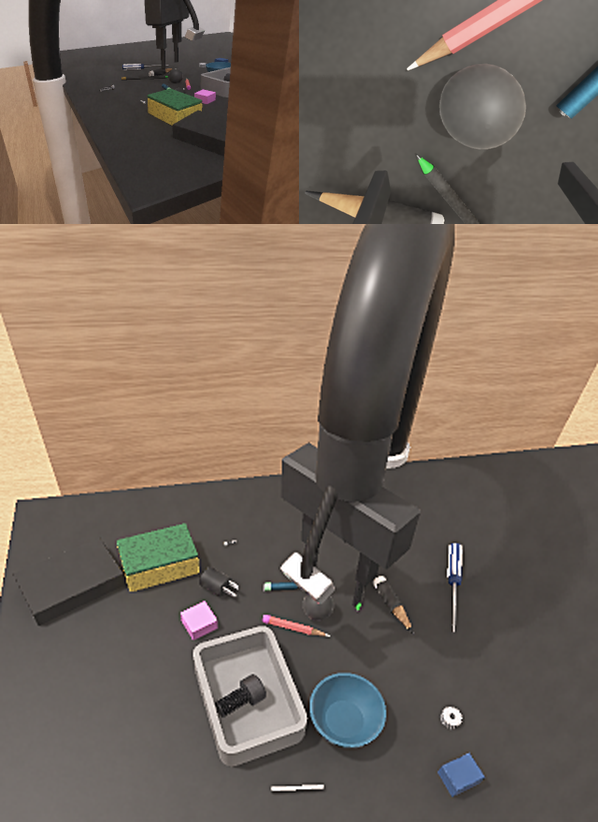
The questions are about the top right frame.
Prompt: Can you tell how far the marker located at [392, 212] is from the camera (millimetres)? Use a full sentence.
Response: The distance between the lens and the marker located at [392, 212] is 144 millimeters.

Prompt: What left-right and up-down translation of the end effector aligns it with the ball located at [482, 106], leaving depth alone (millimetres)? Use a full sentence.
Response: Getting the TCP in line with the ball located at [482, 106] takes 3 millimeters right and 27 millimeters up.

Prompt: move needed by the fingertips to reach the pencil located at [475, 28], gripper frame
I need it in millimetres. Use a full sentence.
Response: For the tool tip to get to the pencil located at [475, 28], move it 3 millimeters right, 54 millimeters up and 36 millimeters forward.

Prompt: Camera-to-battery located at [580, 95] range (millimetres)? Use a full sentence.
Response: The scene depth at the battery located at [580, 95] is 114 millimeters.

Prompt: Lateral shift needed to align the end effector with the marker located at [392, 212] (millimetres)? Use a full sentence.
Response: Compared with the fingertips, the marker located at [392, 212] sits off to the side by 46 millimeters left.

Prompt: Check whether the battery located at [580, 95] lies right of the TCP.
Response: Yes

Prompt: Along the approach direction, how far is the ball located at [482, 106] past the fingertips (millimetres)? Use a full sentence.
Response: In the pointing direction, the distance still to close between the jaws and the ball located at [482, 106] is 7 millimeters.

